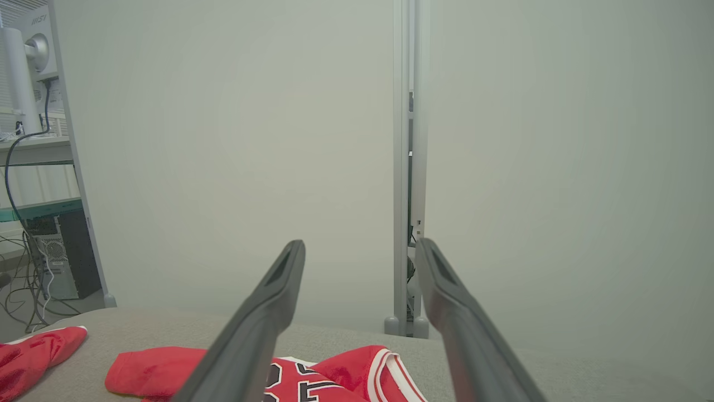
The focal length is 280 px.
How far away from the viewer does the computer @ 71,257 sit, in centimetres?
about 113.3 cm
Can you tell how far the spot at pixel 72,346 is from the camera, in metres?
about 0.379 m
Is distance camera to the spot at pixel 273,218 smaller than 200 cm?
yes
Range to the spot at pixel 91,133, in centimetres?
about 77.6 cm
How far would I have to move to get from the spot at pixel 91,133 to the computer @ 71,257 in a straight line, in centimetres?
about 72.2 cm
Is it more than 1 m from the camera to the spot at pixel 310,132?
no
